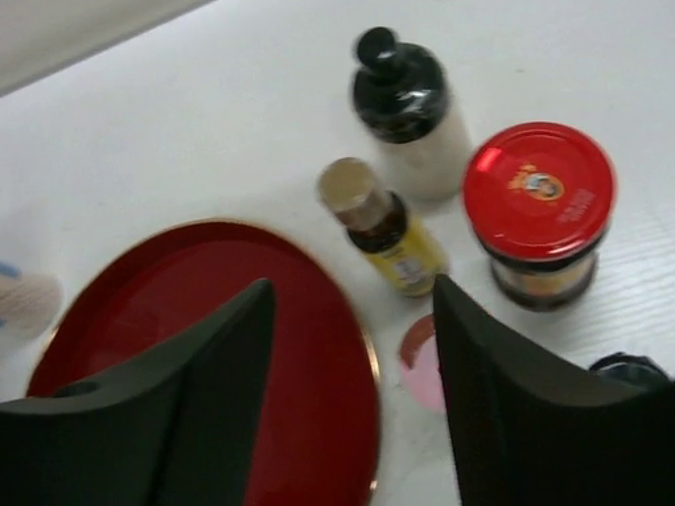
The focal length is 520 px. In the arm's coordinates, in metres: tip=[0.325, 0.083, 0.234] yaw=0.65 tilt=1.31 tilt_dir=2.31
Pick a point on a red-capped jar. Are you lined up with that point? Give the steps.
Red-capped jar: pixel (539, 182)
Going straight down, the gripper lands at: (473, 378)
Offset right in the picture: about 0.058 m
Offset up in the picture: about 0.064 m
Picture right, in the arm's axes = (cos(yaw), sin(yaw)) = (cos(0.65), sin(0.65)) = (0.796, 0.605)
Picture up, in the arm's axes = (-sin(yaw), cos(yaw)) = (-0.605, 0.796)
Move = offset right * picture right + offset up * picture up = 0.058 * (0.796, 0.605) + 0.064 * (-0.605, 0.796) = (0.007, 0.086) m
Target = tip + move = (0.325, 0.083) + (0.007, 0.086) = (0.332, 0.169) m
Distance to move = sqrt(0.007^2 + 0.086^2) = 0.086 m
Lined up (within 0.02 m)? 0.086 >= 0.02, so no
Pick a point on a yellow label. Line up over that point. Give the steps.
Yellow label: pixel (412, 263)
Going straight down, the gripper lands at: (473, 378)
Offset right in the picture: about -0.019 m
Offset up in the picture: about 0.058 m
Picture right, in the arm's axes = (cos(yaw), sin(yaw)) = (cos(0.65), sin(0.65)) = (0.796, 0.605)
Picture up, in the arm's axes = (-sin(yaw), cos(yaw)) = (-0.605, 0.796)
Move = offset right * picture right + offset up * picture up = -0.019 * (0.796, 0.605) + 0.058 * (-0.605, 0.796) = (-0.050, 0.035) m
Target = tip + move = (0.325, 0.083) + (-0.050, 0.035) = (0.275, 0.118) m
Distance to move = sqrt((-0.050)^2 + 0.035^2) = 0.061 m
Already lined up (within 0.02 m)? 0.061 >= 0.02, so no
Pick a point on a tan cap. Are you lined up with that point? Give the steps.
Tan cap: pixel (350, 189)
Going straight down, the gripper lands at: (473, 378)
Offset right in the picture: about -0.026 m
Offset up in the picture: about 0.067 m
Picture right, in the arm's axes = (cos(yaw), sin(yaw)) = (cos(0.65), sin(0.65)) = (0.796, 0.605)
Picture up, in the arm's axes = (-sin(yaw), cos(yaw)) = (-0.605, 0.796)
Move = offset right * picture right + offset up * picture up = -0.026 * (0.796, 0.605) + 0.067 * (-0.605, 0.796) = (-0.061, 0.038) m
Target = tip + move = (0.325, 0.083) + (-0.061, 0.038) = (0.264, 0.121) m
Distance to move = sqrt((-0.061)^2 + 0.038^2) = 0.072 m
Lined up (within 0.02 m)? 0.072 >= 0.02, so no
